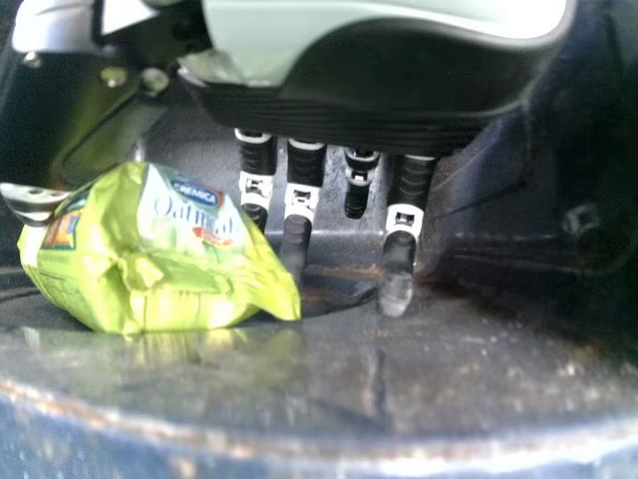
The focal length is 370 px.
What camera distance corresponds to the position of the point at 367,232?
1.115ft

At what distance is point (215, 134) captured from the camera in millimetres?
354

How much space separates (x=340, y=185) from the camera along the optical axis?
0.34 metres

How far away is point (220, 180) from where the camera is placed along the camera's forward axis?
0.35 metres

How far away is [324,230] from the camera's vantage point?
13.58 inches

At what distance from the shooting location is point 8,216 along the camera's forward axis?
216 millimetres
